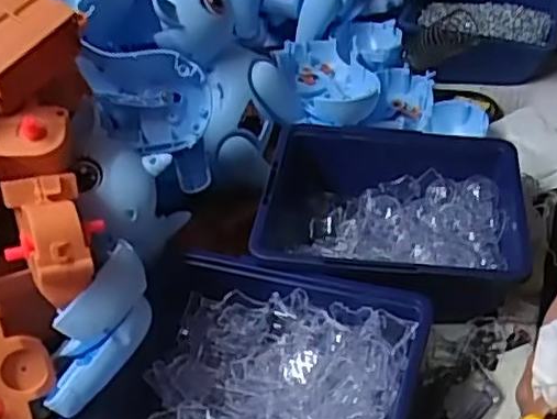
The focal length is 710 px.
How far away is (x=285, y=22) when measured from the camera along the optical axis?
26.74 inches

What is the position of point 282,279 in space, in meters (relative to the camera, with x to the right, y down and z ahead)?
(0.003, 0.042, 0.413)

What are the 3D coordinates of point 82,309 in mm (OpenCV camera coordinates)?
(-91, 47, 336)

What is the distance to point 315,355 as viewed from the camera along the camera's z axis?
0.39 m

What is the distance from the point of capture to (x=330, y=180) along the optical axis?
0.52 m

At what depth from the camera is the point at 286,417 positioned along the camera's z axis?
1.230ft

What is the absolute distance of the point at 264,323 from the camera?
417 mm

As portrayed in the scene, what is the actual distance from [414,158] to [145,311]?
240 millimetres

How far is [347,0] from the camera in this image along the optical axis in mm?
648

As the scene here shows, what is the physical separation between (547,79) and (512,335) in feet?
1.03

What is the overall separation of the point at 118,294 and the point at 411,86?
37.3 centimetres

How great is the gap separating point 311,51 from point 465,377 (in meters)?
0.34

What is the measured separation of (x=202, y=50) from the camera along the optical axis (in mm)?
531

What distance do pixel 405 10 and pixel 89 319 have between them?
44.4 cm

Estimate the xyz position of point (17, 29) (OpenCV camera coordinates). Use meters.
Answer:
(-0.130, -0.088, 0.384)

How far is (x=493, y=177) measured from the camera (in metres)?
0.49

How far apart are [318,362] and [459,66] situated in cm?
37.2

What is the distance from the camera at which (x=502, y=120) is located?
1.951 feet
